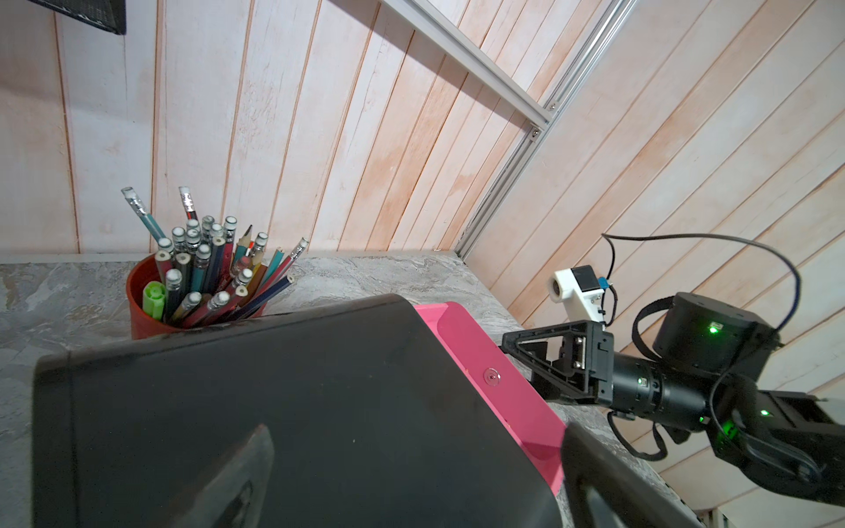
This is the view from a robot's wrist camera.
[request] If the gripper were to line up with the red pencil cup at (148, 327), would it shift left or right? Reply in plain English.
[reply] left
[request] How far must the jaws travel forward to reach the level of the red pencil cup at (148, 327)? Reply in plain English.
[reply] 103mm forward.
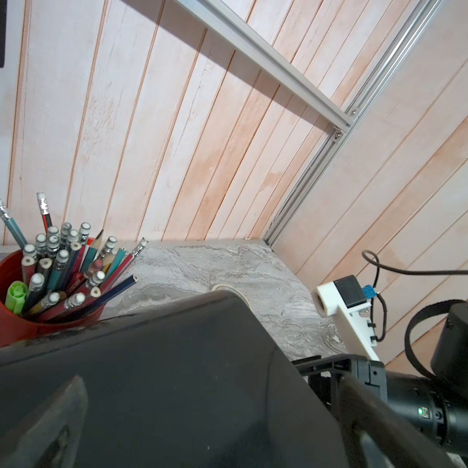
[request] If the gripper were to line up with the red pencil cup, would it shift left or right? Reply in plain English.
[reply] left
[request] How far must the jaws travel forward to reach the level of the red pencil cup? Reply in plain English.
[reply] 90mm forward.
